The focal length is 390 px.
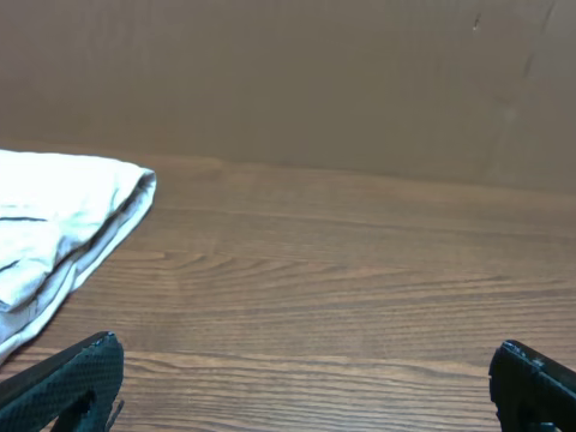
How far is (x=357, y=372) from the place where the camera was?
29.3 cm

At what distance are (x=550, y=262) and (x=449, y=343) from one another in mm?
228

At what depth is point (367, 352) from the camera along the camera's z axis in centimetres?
31.0

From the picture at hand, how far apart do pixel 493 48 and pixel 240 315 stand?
1.619ft

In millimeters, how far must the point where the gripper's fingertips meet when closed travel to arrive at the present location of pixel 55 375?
52

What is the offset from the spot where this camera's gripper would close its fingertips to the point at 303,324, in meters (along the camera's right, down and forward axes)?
(0.009, 0.058, 0.234)

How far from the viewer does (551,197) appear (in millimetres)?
627

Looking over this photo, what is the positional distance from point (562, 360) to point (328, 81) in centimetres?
42.8

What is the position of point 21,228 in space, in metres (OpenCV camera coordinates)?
(-0.213, 0.010, 0.321)

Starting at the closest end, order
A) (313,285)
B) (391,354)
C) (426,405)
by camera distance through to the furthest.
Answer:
(426,405) → (391,354) → (313,285)

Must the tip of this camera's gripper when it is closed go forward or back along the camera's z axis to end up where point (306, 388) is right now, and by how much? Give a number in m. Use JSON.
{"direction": "forward", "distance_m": 0.181}

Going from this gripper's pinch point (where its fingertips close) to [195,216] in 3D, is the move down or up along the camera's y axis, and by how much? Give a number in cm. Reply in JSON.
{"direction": "up", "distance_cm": 3.3}

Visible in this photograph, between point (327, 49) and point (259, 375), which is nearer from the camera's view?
point (259, 375)

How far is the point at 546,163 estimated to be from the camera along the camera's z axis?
2.035 feet

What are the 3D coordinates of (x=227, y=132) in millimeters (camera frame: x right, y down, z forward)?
(-89, -125, 589)

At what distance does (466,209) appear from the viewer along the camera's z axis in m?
0.55

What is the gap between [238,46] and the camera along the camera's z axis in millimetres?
523

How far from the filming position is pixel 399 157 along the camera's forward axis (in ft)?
2.01

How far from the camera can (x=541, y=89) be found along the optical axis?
1.819 feet

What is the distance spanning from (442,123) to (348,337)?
0.40 m

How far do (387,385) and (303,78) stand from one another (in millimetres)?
416

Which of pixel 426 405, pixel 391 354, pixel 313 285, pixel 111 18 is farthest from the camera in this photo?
pixel 111 18

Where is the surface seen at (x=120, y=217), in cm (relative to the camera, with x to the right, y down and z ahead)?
(-17.0, 0.2, 40.7)

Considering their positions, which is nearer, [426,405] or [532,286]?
[426,405]

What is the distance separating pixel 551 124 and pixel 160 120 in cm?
59.8

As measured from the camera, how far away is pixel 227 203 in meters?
0.49

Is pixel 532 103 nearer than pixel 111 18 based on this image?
No
